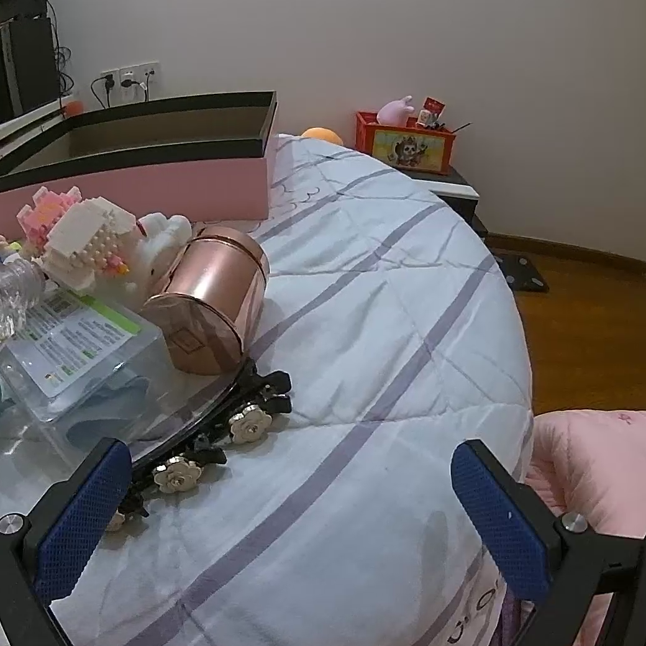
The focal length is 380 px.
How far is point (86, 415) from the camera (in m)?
0.116
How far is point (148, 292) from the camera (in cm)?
16.3
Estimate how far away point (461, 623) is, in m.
0.087
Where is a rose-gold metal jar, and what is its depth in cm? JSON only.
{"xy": [208, 302], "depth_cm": 14.0}
